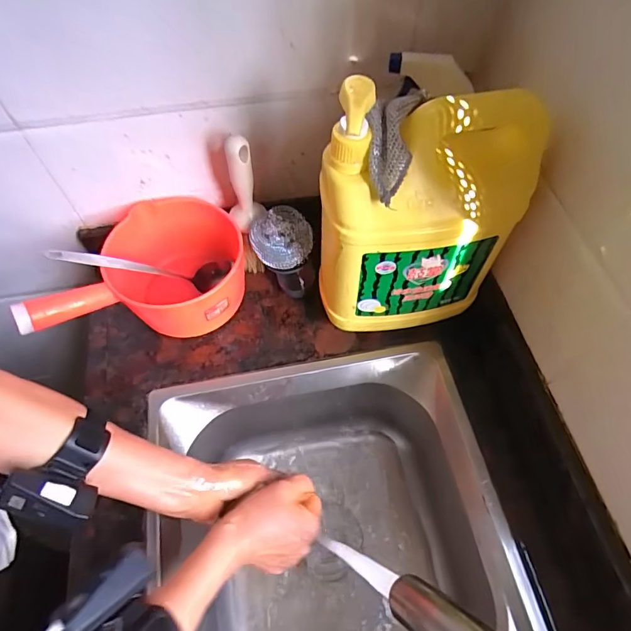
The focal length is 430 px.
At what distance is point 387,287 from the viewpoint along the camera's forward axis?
0.485 m

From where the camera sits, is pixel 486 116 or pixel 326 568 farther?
pixel 326 568

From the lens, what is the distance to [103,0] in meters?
0.341

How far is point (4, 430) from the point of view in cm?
36.0

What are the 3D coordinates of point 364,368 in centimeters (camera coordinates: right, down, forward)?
(6.6, 7.2, 58.7)

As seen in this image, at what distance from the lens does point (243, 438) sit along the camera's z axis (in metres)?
0.677

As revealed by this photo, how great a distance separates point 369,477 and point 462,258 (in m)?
0.396

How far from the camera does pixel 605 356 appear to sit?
46.7 centimetres

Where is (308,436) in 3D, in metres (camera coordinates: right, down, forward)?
(-0.012, 0.196, 0.701)

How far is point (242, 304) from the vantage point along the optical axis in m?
0.633

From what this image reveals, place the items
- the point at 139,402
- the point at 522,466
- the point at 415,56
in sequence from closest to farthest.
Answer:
1. the point at 415,56
2. the point at 522,466
3. the point at 139,402

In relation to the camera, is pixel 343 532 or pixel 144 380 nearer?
pixel 144 380

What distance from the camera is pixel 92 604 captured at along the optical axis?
1.044ft

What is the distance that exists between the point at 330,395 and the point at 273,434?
0.111 m

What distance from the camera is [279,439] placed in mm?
696

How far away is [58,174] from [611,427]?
0.699 m

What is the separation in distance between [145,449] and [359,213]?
0.315m

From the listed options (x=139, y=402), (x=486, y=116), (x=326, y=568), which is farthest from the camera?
(x=326, y=568)

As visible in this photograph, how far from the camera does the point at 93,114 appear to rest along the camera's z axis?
0.482m

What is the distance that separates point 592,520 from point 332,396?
36.4cm

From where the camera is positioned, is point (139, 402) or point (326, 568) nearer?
point (139, 402)

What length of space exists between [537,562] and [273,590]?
0.351 meters

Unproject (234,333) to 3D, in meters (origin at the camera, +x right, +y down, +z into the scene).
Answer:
(-0.114, 0.025, 0.605)
